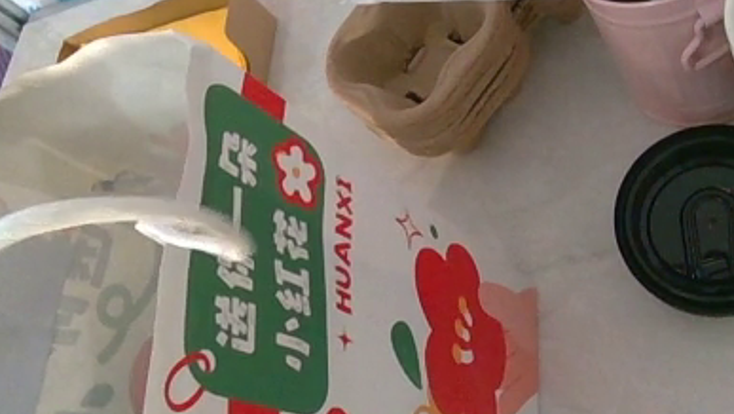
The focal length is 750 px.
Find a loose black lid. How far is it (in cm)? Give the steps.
Pixel: (717, 219)
Opposite edges: (717, 124), (717, 316)
Apparent size = 316 - 124 = 192 px
Actual size ≈ 9.1 cm
Distance from the camera = focal length · actual size / apparent size = 750 · 9.1 / 192 = 35.5 cm
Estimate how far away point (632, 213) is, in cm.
36.9
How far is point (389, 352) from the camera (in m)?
0.268
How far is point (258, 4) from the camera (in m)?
0.621
